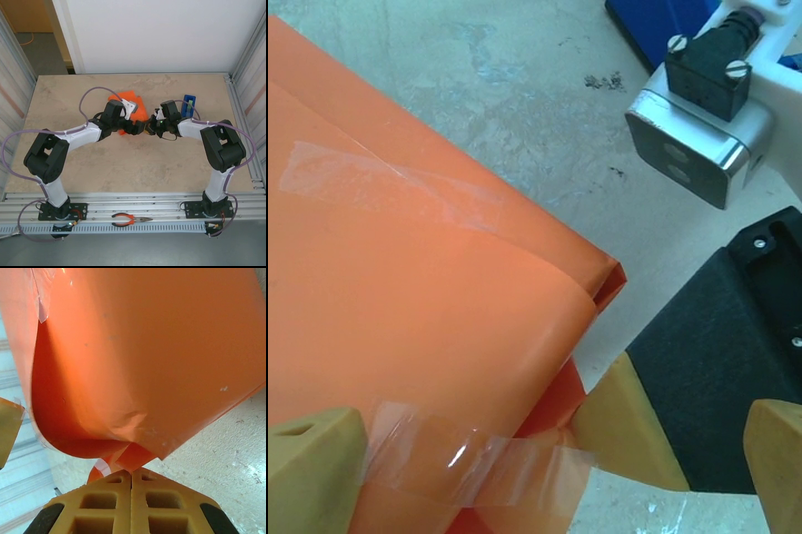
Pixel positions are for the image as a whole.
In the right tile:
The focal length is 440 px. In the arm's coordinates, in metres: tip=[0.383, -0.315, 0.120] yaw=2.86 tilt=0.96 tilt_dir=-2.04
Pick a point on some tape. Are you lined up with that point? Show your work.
Tape: pixel (474, 473)
Going straight down, the gripper lands at: (524, 436)
Gap right in the picture ≈ -0.013 m
Gap up in the picture ≈ -0.010 m
Picture right, in the arm's axes = (cos(yaw), sin(yaw)) = (cos(2.86), sin(2.86)) = (-0.961, 0.278)
Picture up, in the arm's axes = (-sin(yaw), cos(yaw)) = (-0.278, -0.961)
Move = gap right * picture right + gap up * picture up = -0.013 * (-0.961, 0.278) + (-0.010) * (-0.278, -0.961) = (0.015, 0.006) m
Goal = tip + move = (0.383, -0.315) + (0.015, 0.006) = (0.398, -0.309) m
Length of the move = sqrt(0.015^2 + 0.006^2) = 0.016 m
Lined up (within 0.02 m)? 0.016 < 0.02, so yes
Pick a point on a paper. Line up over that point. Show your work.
Paper: pixel (396, 277)
Going straight down, the gripper lands at: (524, 436)
Gap right in the picture ≈ -0.040 m
Gap up in the picture ≈ 0.040 m
Picture right, in the arm's axes = (cos(yaw), sin(yaw)) = (cos(2.86), sin(2.86)) = (-0.961, 0.278)
Picture up, in the arm's axes = (-sin(yaw), cos(yaw)) = (-0.278, -0.961)
Move = gap right * picture right + gap up * picture up = -0.040 * (-0.961, 0.278) + 0.040 * (-0.278, -0.961) = (0.027, -0.050) m
Goal = tip + move = (0.383, -0.315) + (0.027, -0.050) = (0.410, -0.365) m
Length of the move = sqrt(0.027^2 + (-0.050)^2) = 0.057 m
Lined up already (within 0.02 m)? 0.057 >= 0.02, so no
